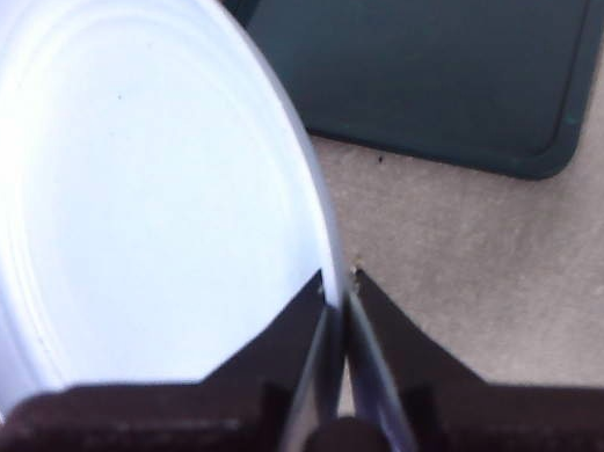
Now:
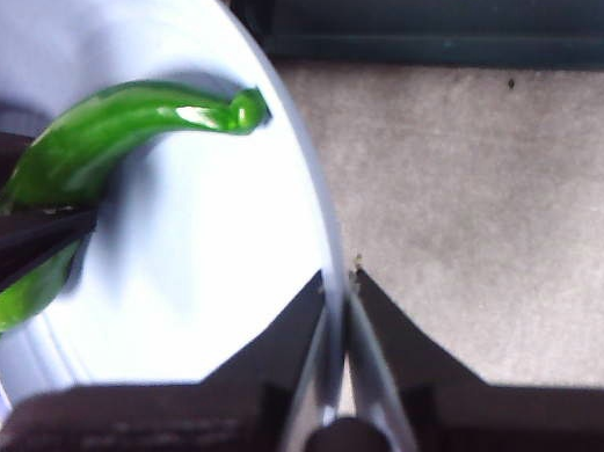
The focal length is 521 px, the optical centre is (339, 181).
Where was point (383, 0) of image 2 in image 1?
[308, 92]
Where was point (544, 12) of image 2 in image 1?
[405, 120]
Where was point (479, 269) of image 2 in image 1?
hidden
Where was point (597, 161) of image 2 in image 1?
[424, 213]
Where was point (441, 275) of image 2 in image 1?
hidden
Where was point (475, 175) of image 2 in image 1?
[349, 213]
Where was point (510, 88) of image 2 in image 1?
[379, 161]
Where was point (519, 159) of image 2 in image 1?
[378, 206]
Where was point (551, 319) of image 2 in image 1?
hidden
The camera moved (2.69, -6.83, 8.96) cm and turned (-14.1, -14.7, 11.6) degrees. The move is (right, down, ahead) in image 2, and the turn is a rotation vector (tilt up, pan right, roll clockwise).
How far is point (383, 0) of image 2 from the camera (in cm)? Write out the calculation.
Match in image 1: (308, 92)
Lens distortion: small
Without the rotation = (308, 92) rotated by (14.1, 14.7, -11.6) degrees = (413, -56)
Parallax in y = -56 - 0 = -56 px
Pixels from centre = -56 - 181 = -237 px
Depth = (focal length * move down - pixels from centre * move ahead) / parallax = (521 * (-6.83) - (-237) * 8.96) / (-56) = (-3558.43 - (-2123.52)) / (-56) = -1434.91 / (-56) = 25.6 cm
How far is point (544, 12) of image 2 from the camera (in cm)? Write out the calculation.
Match in image 1: (405, 120)
Lens distortion: small
Without the rotation = (405, 120) rotated by (14.1, 14.7, -11.6) degrees = (528, -55)
Parallax in y = -55 - 12 = -67 px
Pixels from centre = -55 - 181 = -236 px
Depth = (focal length * move down - pixels from centre * move ahead) / parallax = (521 * (-6.83) - (-236) * 8.96) / (-67) = (-3558.43 - (-2114.56)) / (-67) = -1443.87 / (-67) = 21.6 cm
